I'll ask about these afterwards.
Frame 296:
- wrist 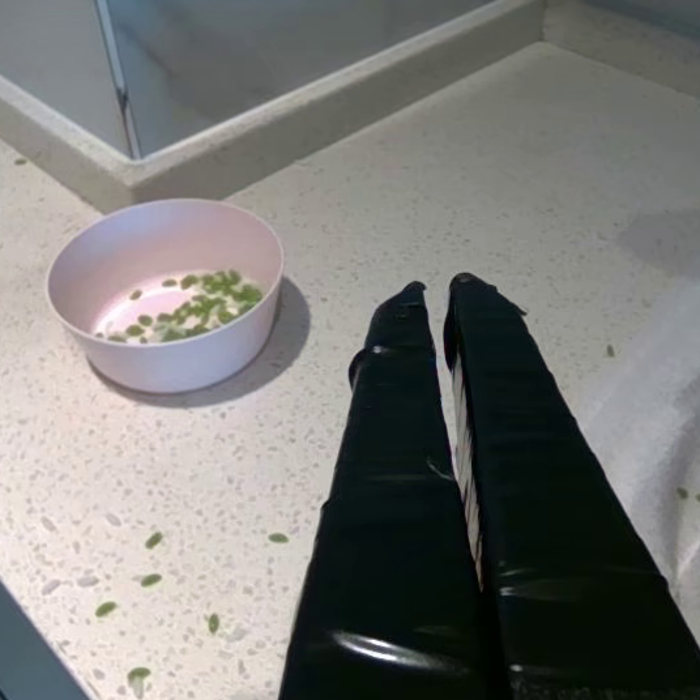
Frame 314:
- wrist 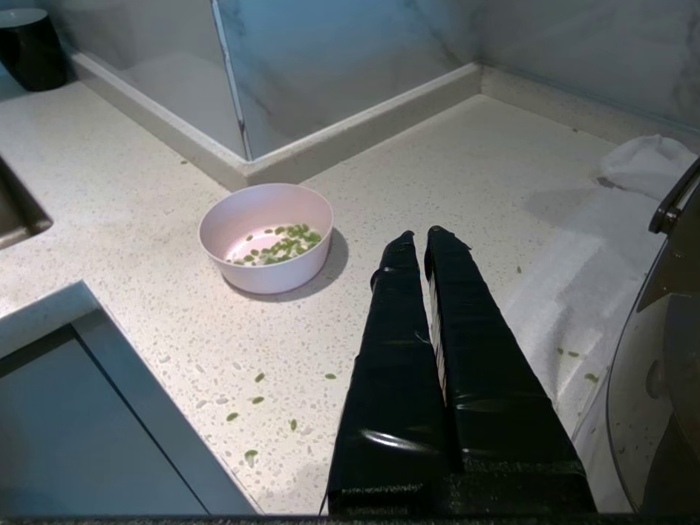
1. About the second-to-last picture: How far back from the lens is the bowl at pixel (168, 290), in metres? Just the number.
0.472
